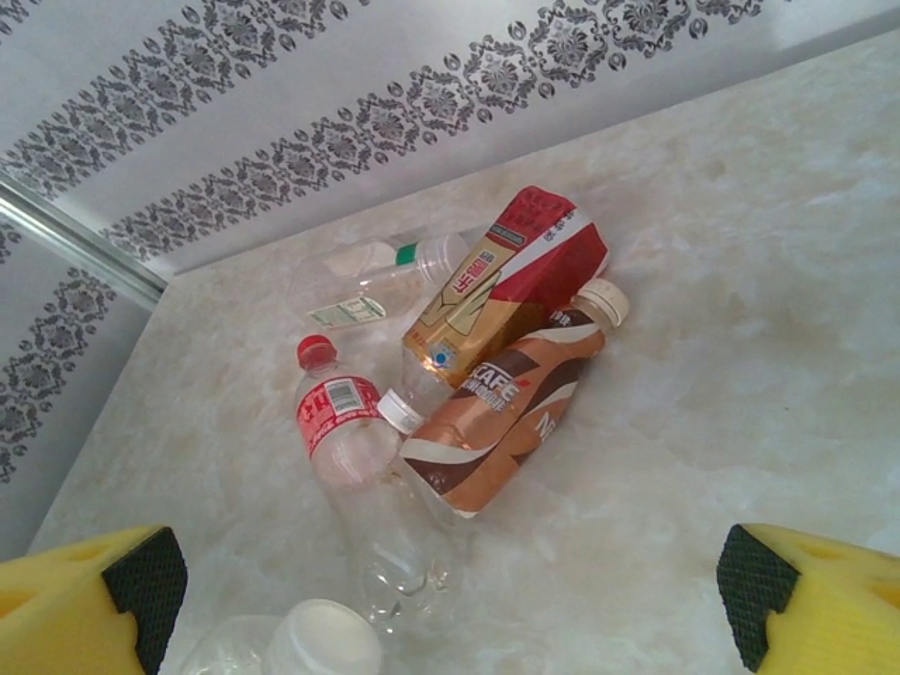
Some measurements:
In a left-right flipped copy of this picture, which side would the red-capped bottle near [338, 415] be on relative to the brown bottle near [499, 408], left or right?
Right
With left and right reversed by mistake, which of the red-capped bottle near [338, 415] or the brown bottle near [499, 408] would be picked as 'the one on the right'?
The red-capped bottle
